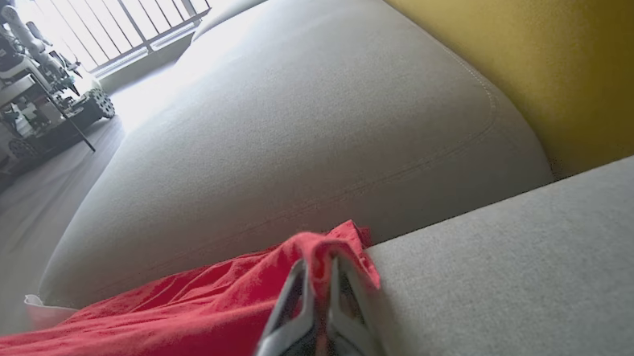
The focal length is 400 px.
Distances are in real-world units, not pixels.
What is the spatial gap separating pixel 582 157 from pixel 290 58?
46.1 cm

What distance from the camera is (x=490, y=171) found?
34.8cm

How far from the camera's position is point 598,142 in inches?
12.11

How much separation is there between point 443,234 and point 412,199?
0.444 ft

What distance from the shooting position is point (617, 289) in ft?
0.518

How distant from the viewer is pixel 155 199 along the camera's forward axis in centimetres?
45.4

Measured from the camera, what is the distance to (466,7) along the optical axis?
1.375 ft

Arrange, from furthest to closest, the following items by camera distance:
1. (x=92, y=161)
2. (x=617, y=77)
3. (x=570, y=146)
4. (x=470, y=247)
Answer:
1. (x=92, y=161)
2. (x=570, y=146)
3. (x=617, y=77)
4. (x=470, y=247)

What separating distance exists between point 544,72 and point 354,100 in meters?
0.190

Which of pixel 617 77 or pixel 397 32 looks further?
pixel 397 32

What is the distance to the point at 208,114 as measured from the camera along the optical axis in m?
0.612

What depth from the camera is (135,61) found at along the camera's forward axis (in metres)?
2.987

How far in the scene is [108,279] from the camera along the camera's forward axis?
1.342 feet

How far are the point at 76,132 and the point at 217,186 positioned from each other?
7.430 ft

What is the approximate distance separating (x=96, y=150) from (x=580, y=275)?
7.285ft

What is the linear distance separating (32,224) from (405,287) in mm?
1821

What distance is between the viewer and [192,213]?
40.7 cm

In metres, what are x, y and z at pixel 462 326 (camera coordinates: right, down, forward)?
(0.063, 0.064, 0.169)

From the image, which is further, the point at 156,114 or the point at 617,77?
the point at 156,114

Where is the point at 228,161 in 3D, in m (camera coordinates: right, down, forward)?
(-0.099, -0.017, 0.453)

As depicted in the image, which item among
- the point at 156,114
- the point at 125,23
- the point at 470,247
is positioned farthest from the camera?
the point at 125,23

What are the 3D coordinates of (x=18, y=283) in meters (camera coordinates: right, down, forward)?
(-0.950, 0.335, 1.230)
